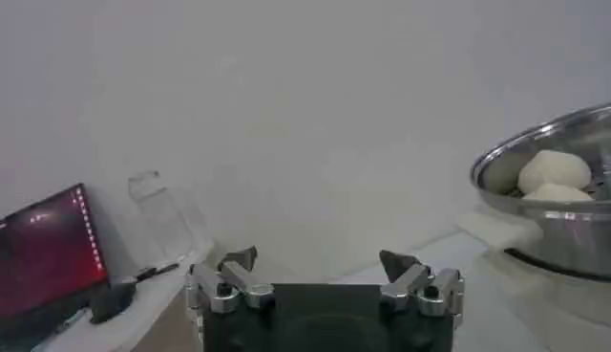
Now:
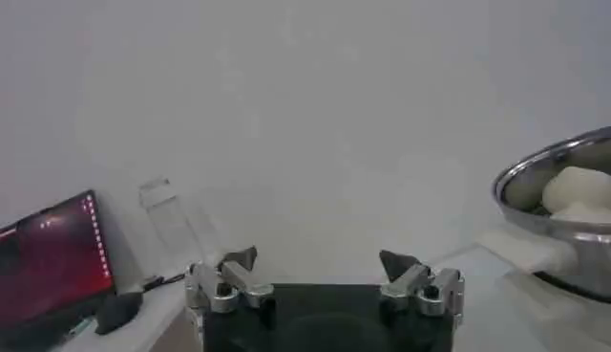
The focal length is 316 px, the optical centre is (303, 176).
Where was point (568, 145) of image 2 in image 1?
[541, 130]
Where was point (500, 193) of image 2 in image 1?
[477, 178]
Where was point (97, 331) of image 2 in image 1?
[92, 321]
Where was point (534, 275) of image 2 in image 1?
[505, 252]
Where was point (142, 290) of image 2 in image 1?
[135, 280]
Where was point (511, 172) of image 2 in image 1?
[488, 157]
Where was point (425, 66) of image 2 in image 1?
[409, 54]
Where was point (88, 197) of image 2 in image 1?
[78, 191]
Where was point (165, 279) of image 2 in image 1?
[158, 269]
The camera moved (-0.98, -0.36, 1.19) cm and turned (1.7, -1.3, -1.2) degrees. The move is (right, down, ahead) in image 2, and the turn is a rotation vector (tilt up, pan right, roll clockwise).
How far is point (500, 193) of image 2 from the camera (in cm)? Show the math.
Same point in image 1: (477, 178)
Lens distortion: small
With the camera's turn undone = (477, 178) rotated by (-1.7, 1.3, 1.2) degrees = (486, 191)
Parallax in x = 486 - 500 = -14 px
Pixels from centre = 486 - 303 = 183 px
Depth = (focal length · move right - pixels from centre · move ahead) / parallax = (316 · (-0.98) - 183 · 1.19) / (-14) = (-309.68 - 217.77) / (-14) = -527.45 / (-14) = 37.7 cm
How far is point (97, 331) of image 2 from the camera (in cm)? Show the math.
Same point in image 1: (92, 321)
Lens distortion: small
With the camera's turn undone = (92, 321) rotated by (-1.7, 1.3, 1.2) degrees = (96, 326)
Parallax in y = 326 - 331 = -5 px, too small to triangulate
Estimated depth ≈ 53.5 cm
